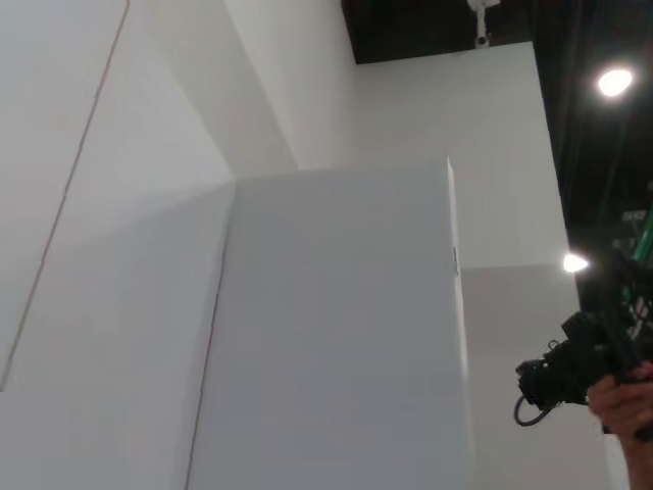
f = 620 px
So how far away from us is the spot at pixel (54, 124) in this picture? ~66.5 centimetres
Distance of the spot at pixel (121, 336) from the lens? ~75.2 centimetres
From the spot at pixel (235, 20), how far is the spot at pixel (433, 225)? ~61.7 centimetres
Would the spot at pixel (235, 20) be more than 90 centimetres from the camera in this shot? yep
